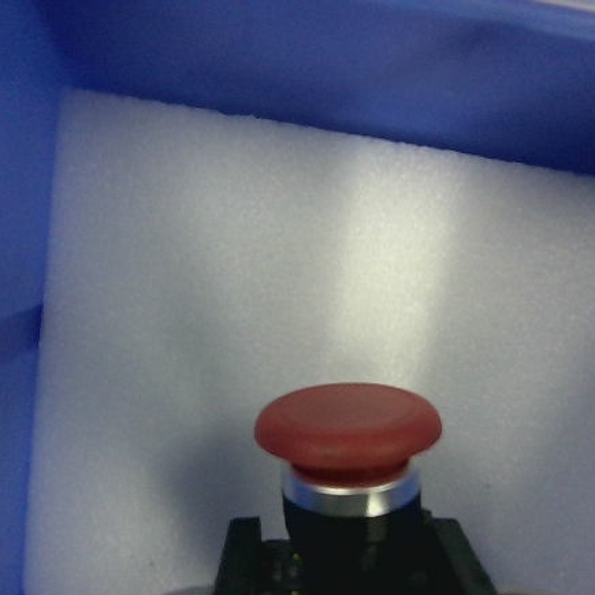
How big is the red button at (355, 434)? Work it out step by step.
Physical span: about 3.9 cm
Edges: (256, 434), (439, 434)
Span in pixels = 439 - 256 = 183 px
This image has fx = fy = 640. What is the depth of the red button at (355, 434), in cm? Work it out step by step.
Distance from the camera = focal length * physical span / span in pixels = 640 * 3.9 / 183 = 13.6 cm
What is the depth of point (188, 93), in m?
0.15
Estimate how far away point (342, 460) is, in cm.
12.6
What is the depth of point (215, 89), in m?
0.15
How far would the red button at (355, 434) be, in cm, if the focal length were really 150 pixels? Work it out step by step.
Distance from the camera = focal length * physical span / span in pixels = 150 * 3.9 / 183 = 3.2 cm
